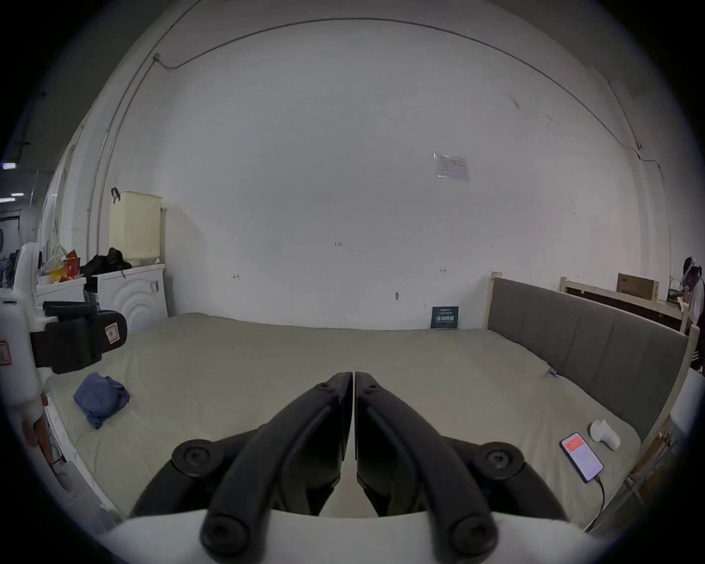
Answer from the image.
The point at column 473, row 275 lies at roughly 1.141 m from the camera.
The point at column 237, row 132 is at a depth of 1.023 m.
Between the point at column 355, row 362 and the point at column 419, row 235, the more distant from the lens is the point at column 419, row 235.
